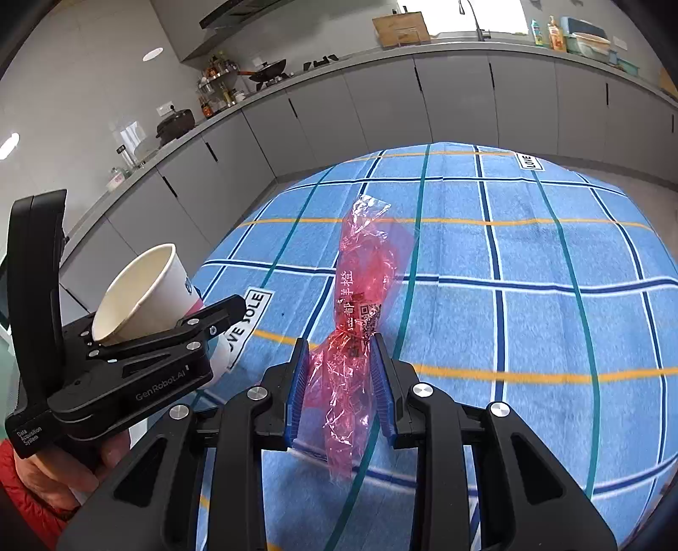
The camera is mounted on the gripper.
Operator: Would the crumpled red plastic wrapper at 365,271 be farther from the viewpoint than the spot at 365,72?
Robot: no
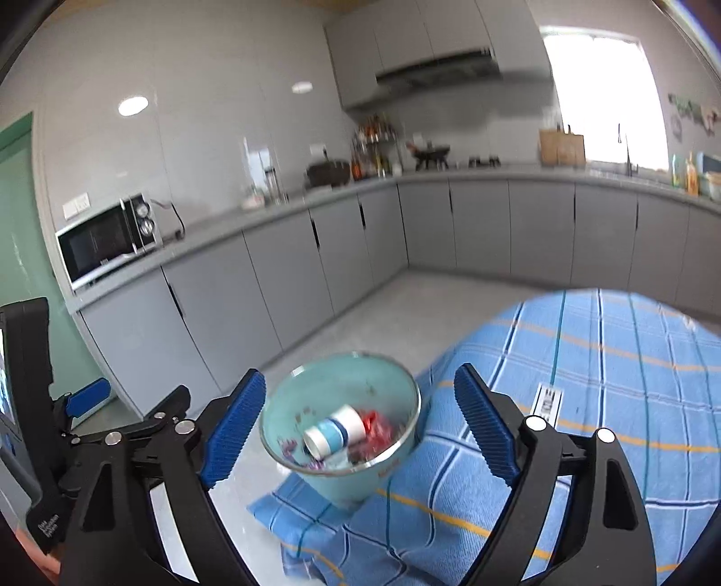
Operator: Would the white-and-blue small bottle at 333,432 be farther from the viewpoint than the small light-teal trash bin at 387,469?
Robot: yes
